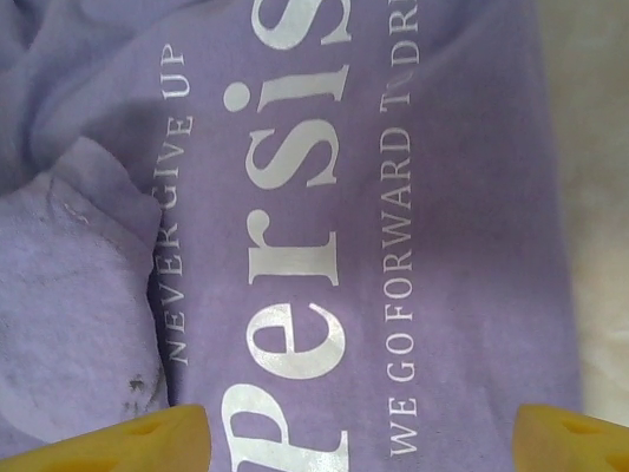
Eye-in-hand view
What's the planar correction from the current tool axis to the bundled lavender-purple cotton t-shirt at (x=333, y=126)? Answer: Left 0.008 metres, then up 0.044 metres
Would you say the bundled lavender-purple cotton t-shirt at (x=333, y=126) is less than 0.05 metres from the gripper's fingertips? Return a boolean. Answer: False
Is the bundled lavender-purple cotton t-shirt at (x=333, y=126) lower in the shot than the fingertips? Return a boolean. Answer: False
